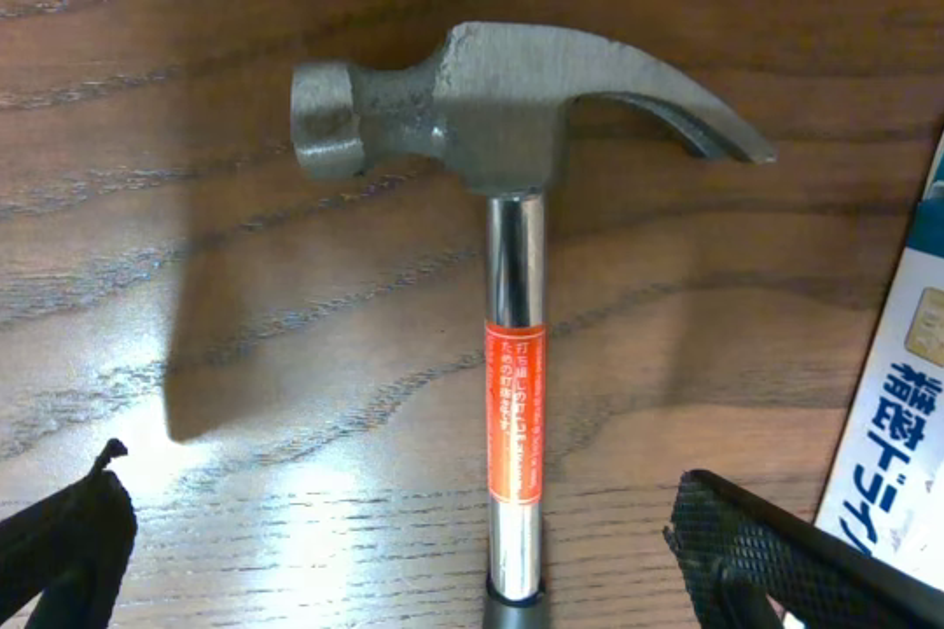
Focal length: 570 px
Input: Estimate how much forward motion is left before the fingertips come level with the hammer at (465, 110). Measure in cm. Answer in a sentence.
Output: The along-axis distance from the fingertips to the hammer at (465, 110) works out to 0.8 cm.
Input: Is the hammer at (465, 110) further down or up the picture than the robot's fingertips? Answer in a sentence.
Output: In the picture, the hammer at (465, 110) appears further up.
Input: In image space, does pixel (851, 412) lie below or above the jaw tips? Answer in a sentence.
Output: In the photo, pixel (851, 412) is above the jaw tips.
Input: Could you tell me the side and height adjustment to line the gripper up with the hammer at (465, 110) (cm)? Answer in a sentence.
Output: Getting the TCP in line with the hammer at (465, 110) takes 0.9 cm right and 6.4 cm up.
